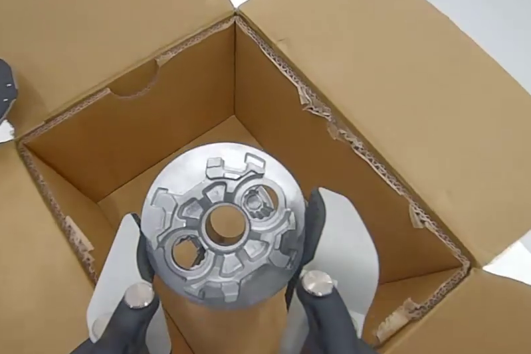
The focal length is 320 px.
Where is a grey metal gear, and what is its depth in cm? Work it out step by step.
Pixel: (242, 272)
Opposite edges: (141, 221), (303, 229)
Span in the image = √((303 - 141)² + (229 - 221)²) = 162 px
Real span ≈ 5.5 cm
Depth = focal length · real span / span in the image = 320 · 5.5 / 162 = 10.9 cm
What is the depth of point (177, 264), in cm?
10.8
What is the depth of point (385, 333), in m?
0.226
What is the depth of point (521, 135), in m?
0.232
